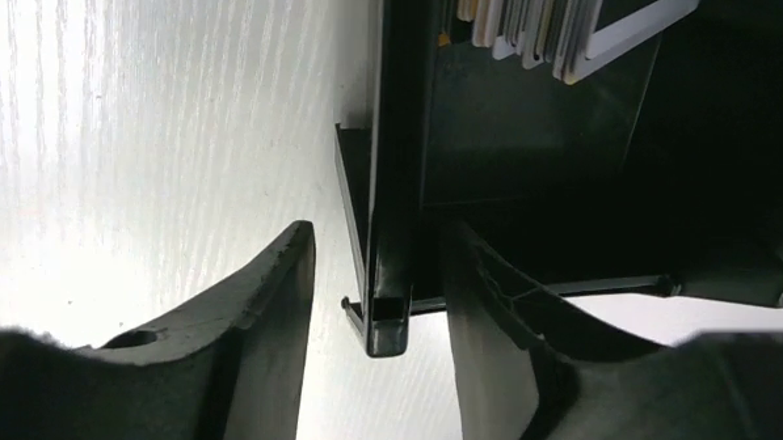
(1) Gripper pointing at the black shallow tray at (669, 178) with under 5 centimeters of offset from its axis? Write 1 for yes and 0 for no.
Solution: 0
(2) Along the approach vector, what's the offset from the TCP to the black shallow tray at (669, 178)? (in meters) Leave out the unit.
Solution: 0.039
